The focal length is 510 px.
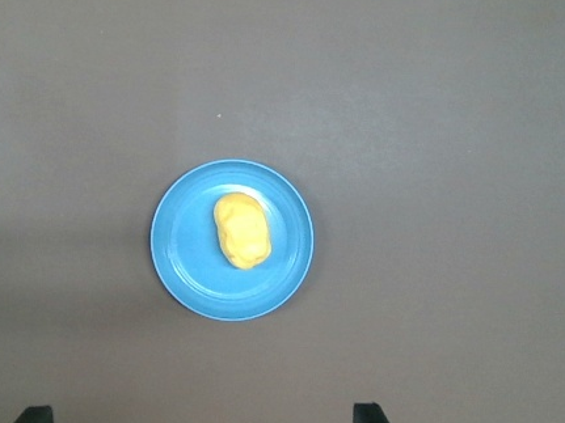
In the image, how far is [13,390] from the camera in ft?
2.034

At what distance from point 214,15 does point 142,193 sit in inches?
9.27

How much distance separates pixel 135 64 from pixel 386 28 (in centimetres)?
31.0

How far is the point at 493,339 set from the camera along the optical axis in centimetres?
67.6

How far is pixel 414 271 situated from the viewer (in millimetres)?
661

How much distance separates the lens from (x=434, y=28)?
2.120 feet

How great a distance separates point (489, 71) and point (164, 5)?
0.408 metres

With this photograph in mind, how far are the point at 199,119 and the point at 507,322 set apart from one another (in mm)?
473

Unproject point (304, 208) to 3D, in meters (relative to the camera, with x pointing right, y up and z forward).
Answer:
(0.026, 0.003, 0.628)

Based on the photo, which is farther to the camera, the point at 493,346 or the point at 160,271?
the point at 493,346

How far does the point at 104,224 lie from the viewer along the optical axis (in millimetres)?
622

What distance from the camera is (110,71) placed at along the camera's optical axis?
61.2 cm

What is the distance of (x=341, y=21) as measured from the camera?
2.084 feet

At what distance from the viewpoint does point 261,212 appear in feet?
1.962

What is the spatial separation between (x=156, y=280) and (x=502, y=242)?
44.3cm

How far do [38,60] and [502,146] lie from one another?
23.08 inches

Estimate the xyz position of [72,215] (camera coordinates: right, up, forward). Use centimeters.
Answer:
(-26.4, -0.5, 61.7)

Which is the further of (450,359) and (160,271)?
(450,359)

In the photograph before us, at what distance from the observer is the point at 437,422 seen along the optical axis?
26.56 inches

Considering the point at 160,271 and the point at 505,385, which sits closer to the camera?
the point at 160,271

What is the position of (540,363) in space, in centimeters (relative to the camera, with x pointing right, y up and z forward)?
(33.6, -19.9, 68.3)
